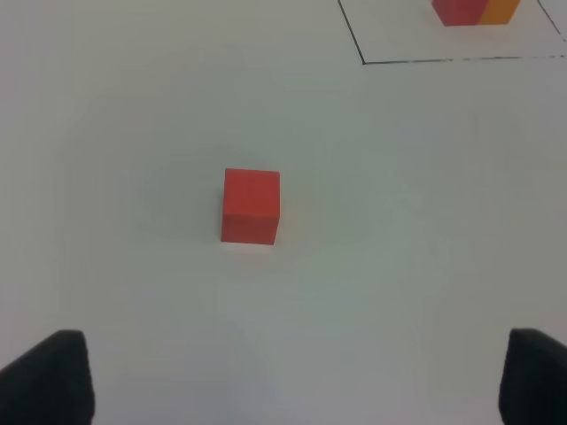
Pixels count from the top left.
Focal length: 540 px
| gripper approach distance the small red plastic cube at pixel <251, 205> | 24 centimeters. |
| hand lateral shift for the small red plastic cube at pixel <251, 205> | 3 centimeters left. |
